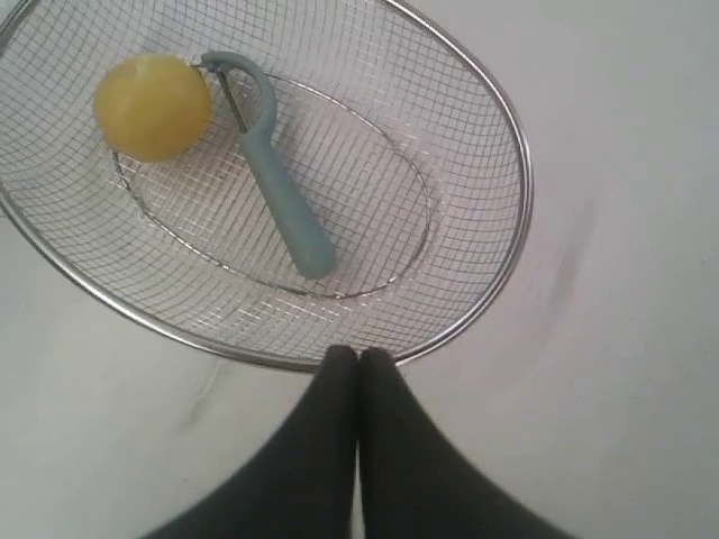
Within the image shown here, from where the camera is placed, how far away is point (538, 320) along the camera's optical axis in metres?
0.32

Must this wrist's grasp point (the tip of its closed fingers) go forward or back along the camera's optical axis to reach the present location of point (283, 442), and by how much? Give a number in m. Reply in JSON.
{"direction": "back", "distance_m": 0.040}

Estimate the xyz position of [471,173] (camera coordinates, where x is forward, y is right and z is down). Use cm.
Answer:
(33.9, 6.9, -4.4)

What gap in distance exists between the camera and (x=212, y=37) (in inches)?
14.36

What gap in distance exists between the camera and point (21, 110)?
33.6cm

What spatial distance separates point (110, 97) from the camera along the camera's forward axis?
300 mm

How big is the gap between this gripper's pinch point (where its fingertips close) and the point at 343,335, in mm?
203

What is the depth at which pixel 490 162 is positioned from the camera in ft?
1.10

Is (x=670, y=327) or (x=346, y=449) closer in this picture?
(x=346, y=449)

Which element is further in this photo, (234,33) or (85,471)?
(234,33)

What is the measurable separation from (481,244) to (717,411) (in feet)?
0.49

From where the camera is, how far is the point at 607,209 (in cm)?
32.8

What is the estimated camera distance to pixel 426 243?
0.33m

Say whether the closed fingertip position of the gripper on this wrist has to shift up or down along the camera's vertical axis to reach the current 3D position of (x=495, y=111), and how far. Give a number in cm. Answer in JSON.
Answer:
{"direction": "up", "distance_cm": 10.5}

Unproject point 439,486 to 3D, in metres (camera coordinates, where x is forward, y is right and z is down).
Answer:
(0.069, 0.010, 0.030)

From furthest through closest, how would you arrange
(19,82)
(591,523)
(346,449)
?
(19,82)
(591,523)
(346,449)

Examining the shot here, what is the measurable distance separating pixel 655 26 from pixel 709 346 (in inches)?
7.83

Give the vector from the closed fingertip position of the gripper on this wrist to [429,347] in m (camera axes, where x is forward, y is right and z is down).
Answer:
(0.130, 0.033, 0.015)

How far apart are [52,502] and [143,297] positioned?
0.12 m

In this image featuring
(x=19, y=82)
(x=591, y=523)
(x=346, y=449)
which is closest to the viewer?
(x=346, y=449)

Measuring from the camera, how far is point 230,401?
1.048 ft

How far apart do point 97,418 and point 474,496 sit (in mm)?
313

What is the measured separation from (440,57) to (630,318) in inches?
7.15

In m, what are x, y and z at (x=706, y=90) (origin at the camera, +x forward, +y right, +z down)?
(0.340, 0.212, -0.094)

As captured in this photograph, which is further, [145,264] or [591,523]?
[145,264]

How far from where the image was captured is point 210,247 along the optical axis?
0.34 m
